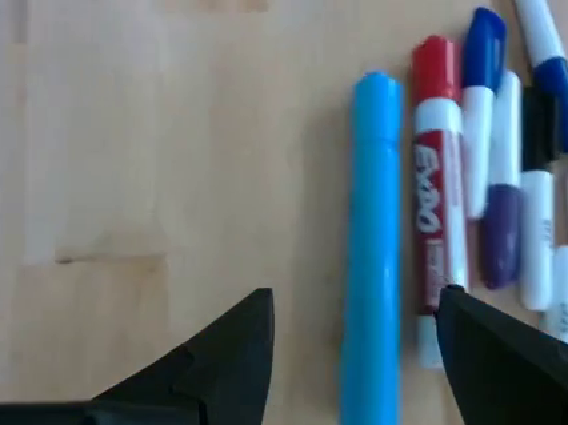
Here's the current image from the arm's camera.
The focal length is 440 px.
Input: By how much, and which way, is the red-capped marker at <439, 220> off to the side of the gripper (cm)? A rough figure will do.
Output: About 3 cm to the right, I think.
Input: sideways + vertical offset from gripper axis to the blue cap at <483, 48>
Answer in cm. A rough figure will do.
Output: You'd move 5 cm to the right and 7 cm up.
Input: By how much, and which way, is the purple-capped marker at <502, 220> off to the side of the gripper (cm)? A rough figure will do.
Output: About 5 cm to the right, I think.
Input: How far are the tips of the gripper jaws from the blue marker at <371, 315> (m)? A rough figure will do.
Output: roughly 0.02 m
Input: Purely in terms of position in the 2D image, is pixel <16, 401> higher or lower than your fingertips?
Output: Pixel <16, 401> is lower in the 2D image.
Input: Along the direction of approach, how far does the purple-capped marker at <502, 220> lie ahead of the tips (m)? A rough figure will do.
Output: The purple-capped marker at <502, 220> is 0.05 m ahead.
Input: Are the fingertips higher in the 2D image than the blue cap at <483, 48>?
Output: No.
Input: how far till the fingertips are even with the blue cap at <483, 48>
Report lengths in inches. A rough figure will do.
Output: It's 3 in.
